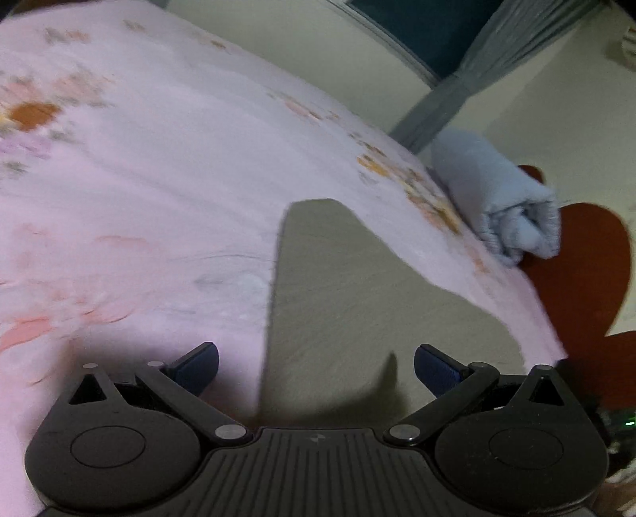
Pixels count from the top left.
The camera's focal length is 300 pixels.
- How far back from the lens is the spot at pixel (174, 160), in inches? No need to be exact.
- About 8 in from the camera.
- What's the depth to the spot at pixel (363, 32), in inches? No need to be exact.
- Looks like 46 in.
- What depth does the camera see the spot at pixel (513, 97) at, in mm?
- Approximately 1405 mm.
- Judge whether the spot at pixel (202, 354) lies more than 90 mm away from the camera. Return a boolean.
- True
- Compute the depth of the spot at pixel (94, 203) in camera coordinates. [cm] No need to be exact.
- That's 14 cm.
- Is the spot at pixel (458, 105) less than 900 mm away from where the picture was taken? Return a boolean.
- False
